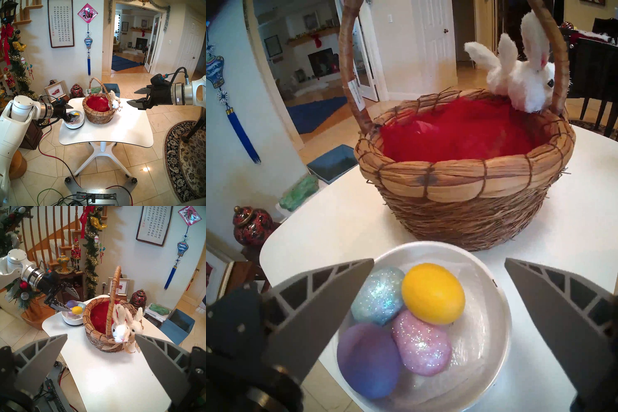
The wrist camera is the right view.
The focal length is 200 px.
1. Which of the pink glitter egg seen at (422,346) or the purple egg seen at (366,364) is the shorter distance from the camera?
purple egg
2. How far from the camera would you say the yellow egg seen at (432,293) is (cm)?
13.4
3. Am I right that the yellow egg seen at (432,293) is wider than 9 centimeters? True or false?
False.
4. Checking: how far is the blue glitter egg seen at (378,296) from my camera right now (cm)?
15.4
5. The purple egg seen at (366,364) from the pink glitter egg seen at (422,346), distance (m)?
0.039
